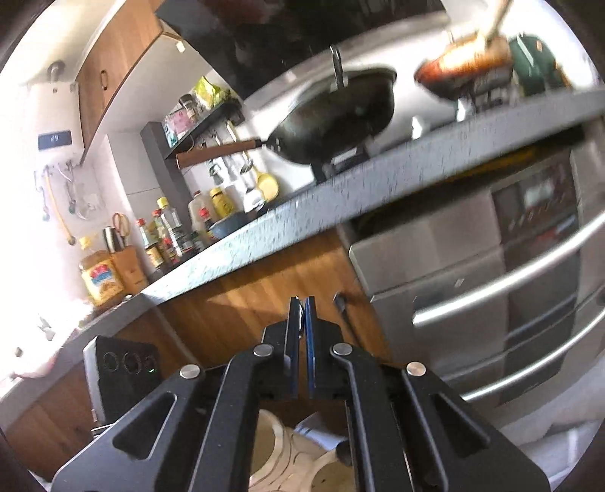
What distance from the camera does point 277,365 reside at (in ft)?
0.24

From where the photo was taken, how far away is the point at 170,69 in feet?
2.05

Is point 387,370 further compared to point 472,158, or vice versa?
point 472,158

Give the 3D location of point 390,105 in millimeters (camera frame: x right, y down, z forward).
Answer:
(200, -316, 416)

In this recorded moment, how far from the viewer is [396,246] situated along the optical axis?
271mm

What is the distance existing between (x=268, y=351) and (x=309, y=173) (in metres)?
0.81

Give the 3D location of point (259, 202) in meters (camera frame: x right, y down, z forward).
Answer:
(-0.155, -0.176, 0.880)

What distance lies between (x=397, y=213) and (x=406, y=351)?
21.4 cm

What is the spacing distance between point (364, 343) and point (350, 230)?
6.90 inches

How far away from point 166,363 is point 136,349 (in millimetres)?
361

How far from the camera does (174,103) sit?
85.8 centimetres

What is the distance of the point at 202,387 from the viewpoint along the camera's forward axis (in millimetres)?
61

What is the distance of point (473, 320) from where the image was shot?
0.864 ft

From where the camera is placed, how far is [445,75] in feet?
1.07

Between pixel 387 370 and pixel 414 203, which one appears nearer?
pixel 387 370

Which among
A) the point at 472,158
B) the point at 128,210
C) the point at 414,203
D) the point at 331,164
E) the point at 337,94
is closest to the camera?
the point at 472,158

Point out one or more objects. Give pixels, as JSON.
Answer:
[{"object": "cream holder", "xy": [272, 446]}]

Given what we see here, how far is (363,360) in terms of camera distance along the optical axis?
0.07 m
